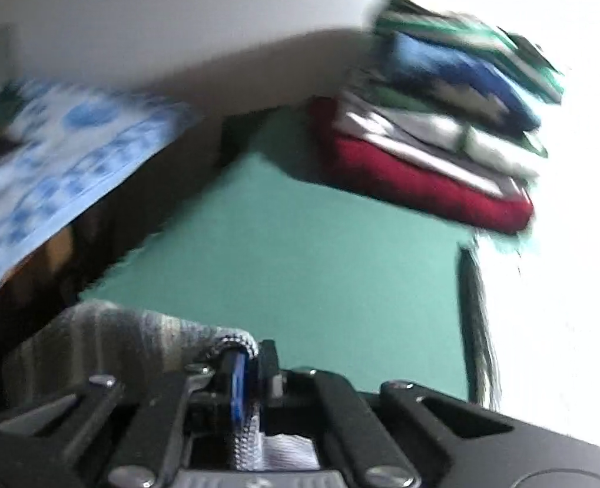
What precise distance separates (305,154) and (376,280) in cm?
22.2

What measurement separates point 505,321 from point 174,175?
60.3 centimetres

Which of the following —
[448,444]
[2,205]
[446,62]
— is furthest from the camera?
[446,62]

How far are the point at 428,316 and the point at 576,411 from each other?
0.149 meters

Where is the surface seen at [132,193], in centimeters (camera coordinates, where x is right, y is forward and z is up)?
(-30.6, 76.4, 9.3)

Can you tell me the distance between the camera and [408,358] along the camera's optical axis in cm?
30.5

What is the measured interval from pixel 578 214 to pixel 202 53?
65.7cm

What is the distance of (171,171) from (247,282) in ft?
1.589

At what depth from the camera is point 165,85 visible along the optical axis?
66.8 centimetres

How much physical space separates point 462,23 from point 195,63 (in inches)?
16.44

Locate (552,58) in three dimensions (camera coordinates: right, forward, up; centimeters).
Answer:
(28.5, 40.1, 20.5)

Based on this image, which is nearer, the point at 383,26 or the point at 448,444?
the point at 448,444

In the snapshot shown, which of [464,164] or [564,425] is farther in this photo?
[464,164]

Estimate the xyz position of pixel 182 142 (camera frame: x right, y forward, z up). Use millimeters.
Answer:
(-199, 722, 173)

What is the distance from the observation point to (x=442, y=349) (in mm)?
319

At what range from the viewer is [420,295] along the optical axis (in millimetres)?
365

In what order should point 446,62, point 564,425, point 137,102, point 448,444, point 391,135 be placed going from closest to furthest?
point 448,444 < point 564,425 < point 446,62 < point 391,135 < point 137,102

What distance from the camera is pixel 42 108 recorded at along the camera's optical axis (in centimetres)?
51.1

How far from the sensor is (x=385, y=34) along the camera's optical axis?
431 millimetres

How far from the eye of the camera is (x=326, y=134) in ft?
1.596

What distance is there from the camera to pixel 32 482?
52 mm

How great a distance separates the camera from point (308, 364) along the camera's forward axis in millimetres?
284
